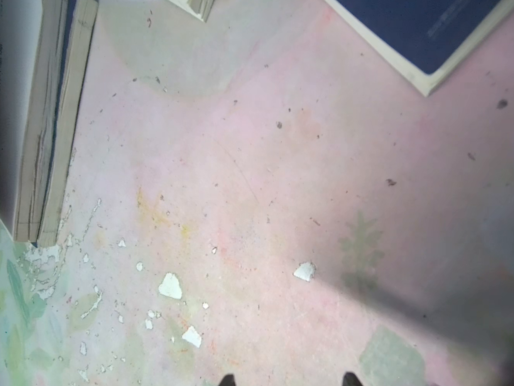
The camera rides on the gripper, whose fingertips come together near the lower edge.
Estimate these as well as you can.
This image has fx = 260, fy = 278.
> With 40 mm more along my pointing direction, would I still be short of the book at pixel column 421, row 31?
Yes
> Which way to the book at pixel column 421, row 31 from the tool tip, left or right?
Right
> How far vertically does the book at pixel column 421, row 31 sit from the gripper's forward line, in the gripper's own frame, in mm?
Up by 107 mm
